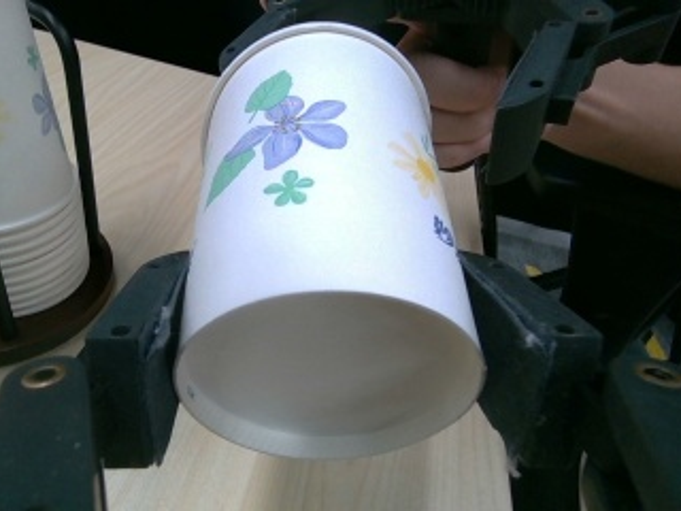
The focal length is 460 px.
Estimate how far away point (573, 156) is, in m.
0.37
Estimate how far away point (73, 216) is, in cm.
21.0
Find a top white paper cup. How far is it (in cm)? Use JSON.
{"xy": [330, 358], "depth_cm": 6.8}
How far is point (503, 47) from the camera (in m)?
0.18
